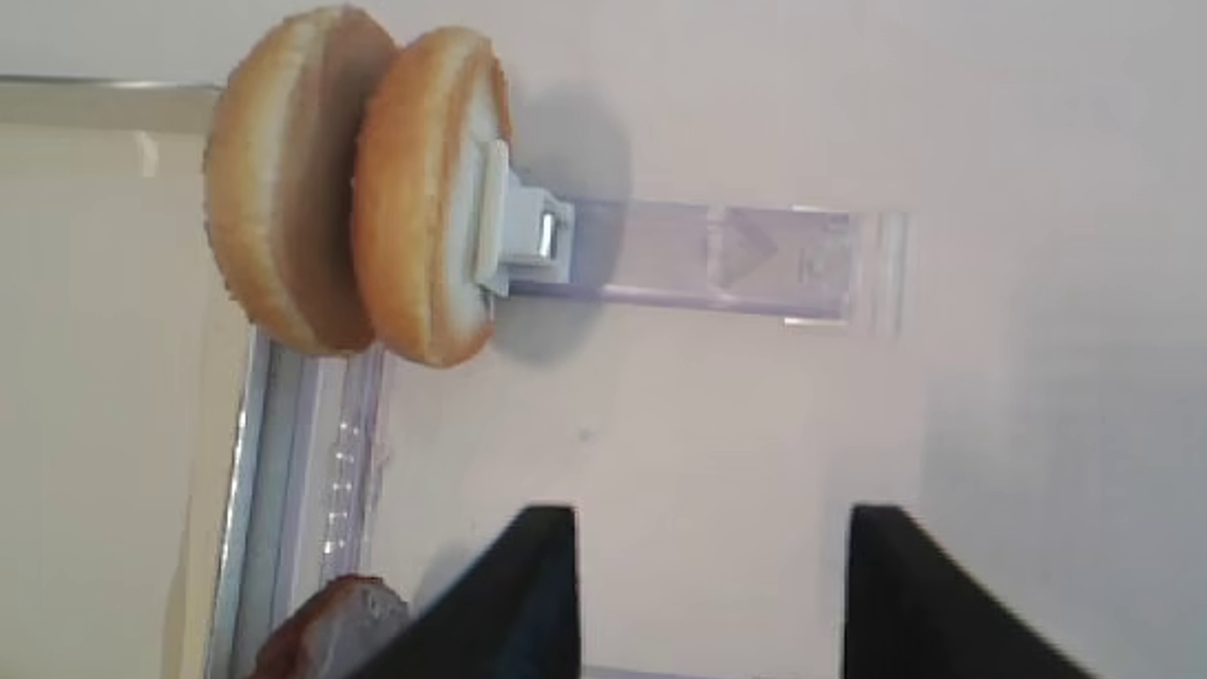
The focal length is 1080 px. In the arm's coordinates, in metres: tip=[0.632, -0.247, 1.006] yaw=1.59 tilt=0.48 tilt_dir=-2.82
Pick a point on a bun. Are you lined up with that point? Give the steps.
Bun: pixel (281, 144)
Spot straight below the gripper: (809, 488)
Error right in the image ~ -0.118 m
Error up in the image ~ 0.083 m
Image right, in the arm's axes = (cos(yaw), sin(yaw)) = (cos(1.59), sin(1.59)) = (-0.019, 1.000)
Image up, in the arm's axes = (-sin(yaw), cos(yaw)) = (-1.000, -0.019)
Move = error right * image right + error up * image up = -0.118 * (-0.019, 1.000) + 0.083 * (-1.000, -0.019) = (-0.081, -0.120) m
Target = tip + move = (0.632, -0.247) + (-0.081, -0.120) = (0.551, -0.367) m
Distance to move = sqrt((-0.081)**2 + (-0.120)**2) = 0.145 m
Lined up (within 0.02 m)? 0.145 >= 0.02, so no
